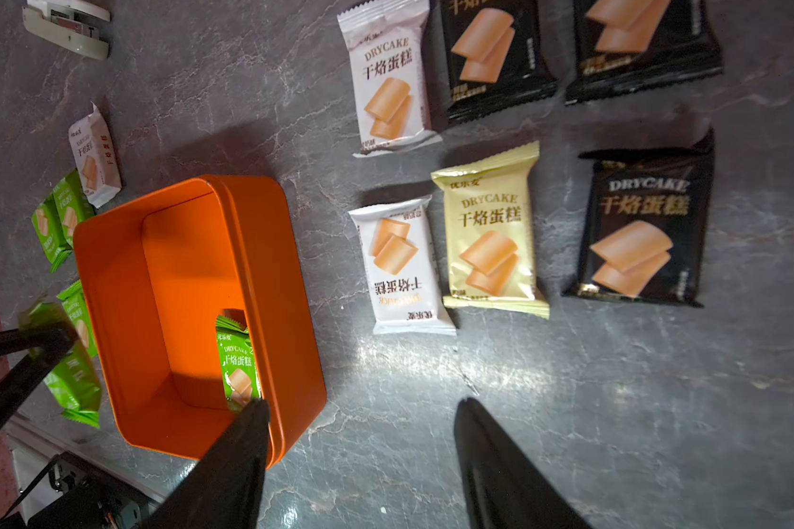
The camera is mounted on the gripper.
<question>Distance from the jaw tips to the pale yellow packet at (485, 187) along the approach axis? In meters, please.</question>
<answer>0.103 m ahead.</answer>
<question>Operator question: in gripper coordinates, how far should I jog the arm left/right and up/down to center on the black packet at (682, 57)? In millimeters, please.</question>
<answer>It's 136 mm right and 92 mm up in the gripper's frame.</answer>
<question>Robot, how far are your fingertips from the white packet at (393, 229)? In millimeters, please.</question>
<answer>119 mm, roughly.</answer>
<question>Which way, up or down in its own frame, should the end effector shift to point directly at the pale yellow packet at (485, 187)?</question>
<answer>You'd move up.</answer>
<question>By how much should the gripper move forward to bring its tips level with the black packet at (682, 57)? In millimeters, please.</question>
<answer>Close to 91 mm.</answer>
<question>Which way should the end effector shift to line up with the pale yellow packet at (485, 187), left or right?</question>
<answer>right</answer>
